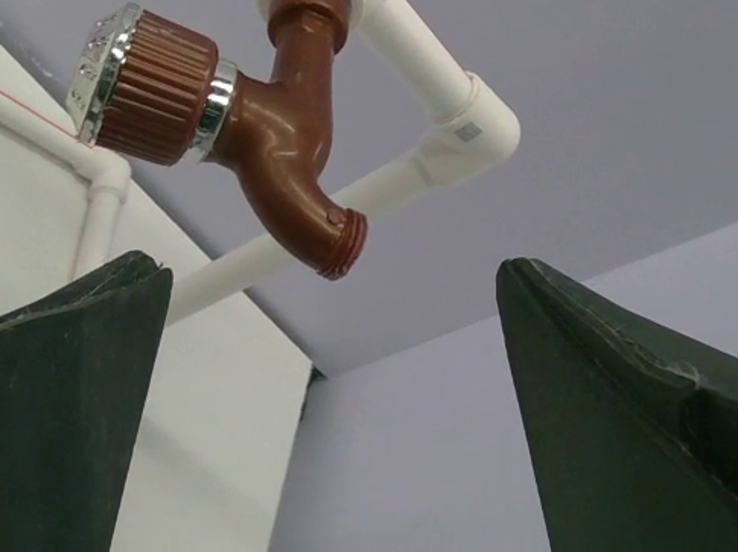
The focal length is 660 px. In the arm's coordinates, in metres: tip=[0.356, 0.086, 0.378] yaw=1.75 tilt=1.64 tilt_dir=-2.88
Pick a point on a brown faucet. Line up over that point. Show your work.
Brown faucet: at (273, 134)
Spot straight below the gripper: left of the picture
Offset right in the picture ≈ -0.013 m, ignoring height (the point only appears right of the landing spot because of the viewpoint)
Offset up in the picture ≈ 0.041 m
Picture right, in the arm's axes = (cos(yaw), sin(yaw)) = (cos(1.75), sin(1.75)) = (-0.178, 0.984)
Picture up, in the arm's axes = (-sin(yaw), cos(yaw)) = (-0.984, -0.178)
Move = offset right × picture right + offset up × picture up = -0.013 × (-0.178, 0.984) + 0.041 × (-0.984, -0.178) = (-0.038, -0.020) m
Target = tip + move = (0.356, 0.086) + (-0.038, -0.020) = (0.318, 0.066) m
Length of the move = √((-0.038)² + (-0.020)²) = 0.043 m
Lined up before moving (within 0.02 m)? 0.043 ≥ 0.02, so no
